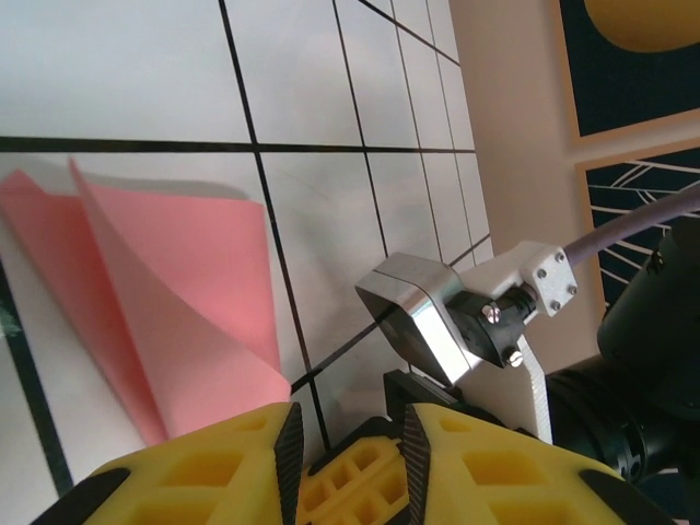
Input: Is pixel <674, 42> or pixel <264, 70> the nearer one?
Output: pixel <264, 70>
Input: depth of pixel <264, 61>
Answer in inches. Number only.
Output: 7.5
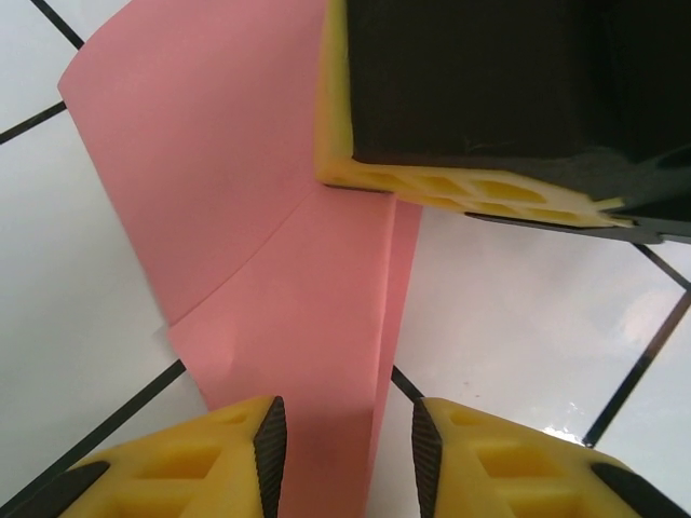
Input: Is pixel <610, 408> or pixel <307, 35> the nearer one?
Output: pixel <610, 408>
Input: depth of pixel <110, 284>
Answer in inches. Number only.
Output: 5.1
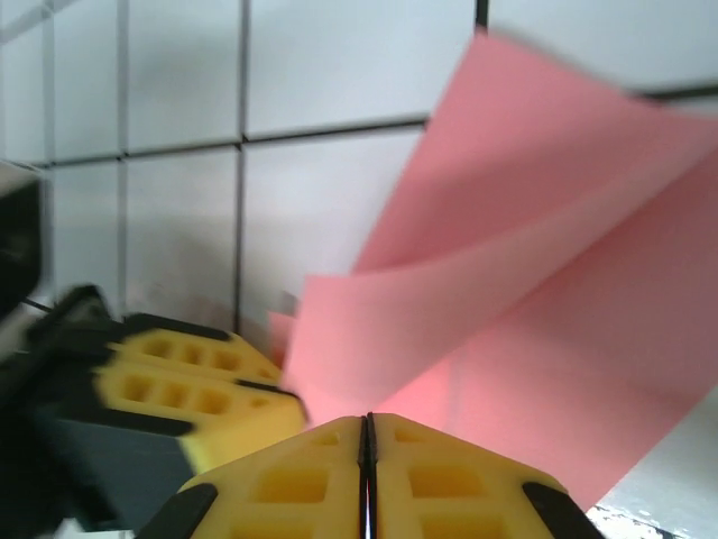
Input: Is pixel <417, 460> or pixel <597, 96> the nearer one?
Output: pixel <417, 460>
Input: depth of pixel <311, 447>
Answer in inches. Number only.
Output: 3.0
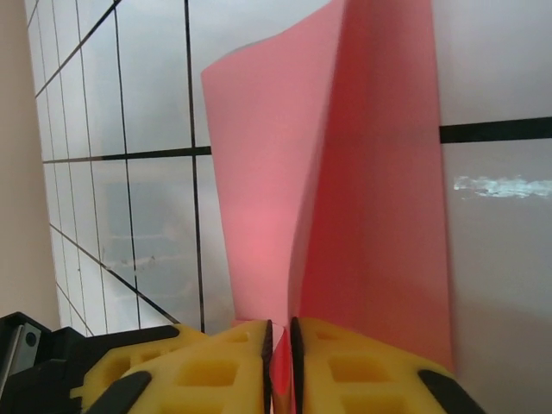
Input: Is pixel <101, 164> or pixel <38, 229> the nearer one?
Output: pixel <101, 164>
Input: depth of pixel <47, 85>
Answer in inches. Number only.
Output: 17.7
